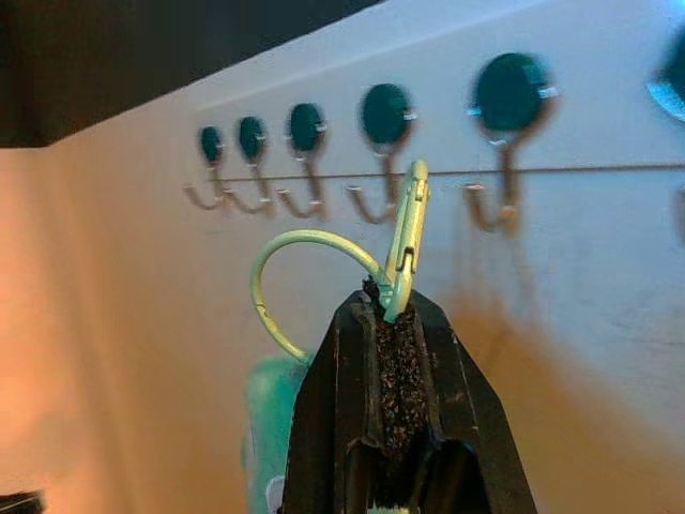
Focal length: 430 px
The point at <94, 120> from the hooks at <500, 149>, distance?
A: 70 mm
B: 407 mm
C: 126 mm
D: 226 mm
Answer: B
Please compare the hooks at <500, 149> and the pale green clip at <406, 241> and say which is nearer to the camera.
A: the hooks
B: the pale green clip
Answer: B
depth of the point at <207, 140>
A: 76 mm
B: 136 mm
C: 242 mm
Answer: C
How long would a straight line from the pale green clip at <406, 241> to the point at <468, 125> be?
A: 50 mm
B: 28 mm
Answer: A
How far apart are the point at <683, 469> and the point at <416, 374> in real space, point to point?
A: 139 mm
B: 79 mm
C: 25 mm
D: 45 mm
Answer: B
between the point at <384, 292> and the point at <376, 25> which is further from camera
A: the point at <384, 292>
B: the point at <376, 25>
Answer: B
